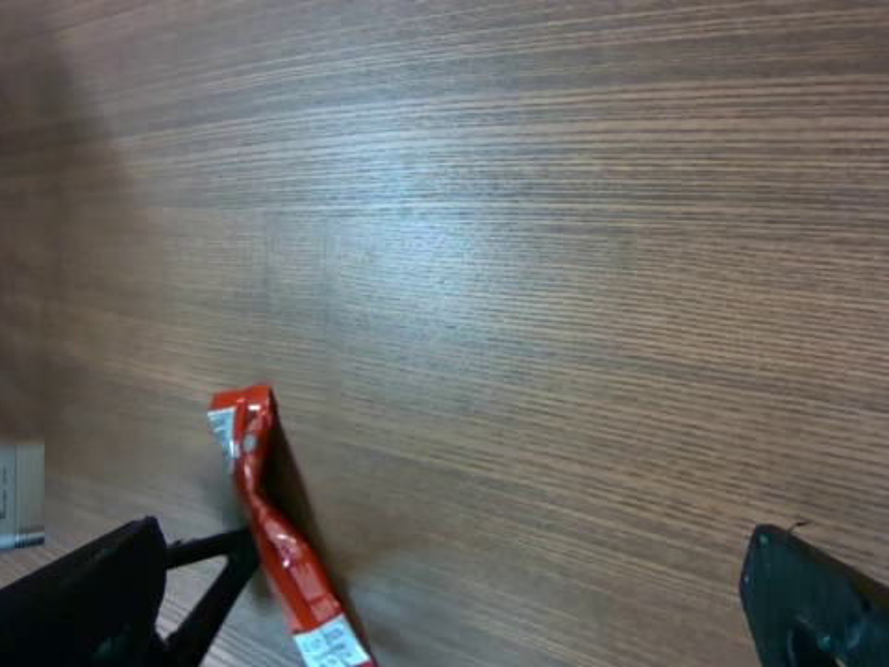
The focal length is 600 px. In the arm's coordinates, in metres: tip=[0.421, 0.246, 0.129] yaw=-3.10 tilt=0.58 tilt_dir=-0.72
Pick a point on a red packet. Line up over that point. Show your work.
Red packet: at (243, 408)
Where the gripper would land: (618, 414)
Error right in the image ≈ -0.180 m
Error up in the image ≈ -0.011 m
Image right, in the arm's axes = (cos(yaw), sin(yaw)) = (cos(-3.10), sin(-3.10)) = (-0.999, -0.042)
Image up, in the arm's axes = (-sin(yaw), cos(yaw)) = (0.042, -0.999)
Move = error right × image right + error up × image up = -0.180 × (-0.999, -0.042) + (-0.011) × (0.042, -0.999) = (0.179, 0.019) m
New position = tip + move = (0.421, 0.246) + (0.179, 0.019) = (0.600, 0.265) m
Distance to move = √(0.179² + 0.019²) = 0.180 m
Lined up already (within 0.02 m)? 0.180 ≥ 0.02, so no
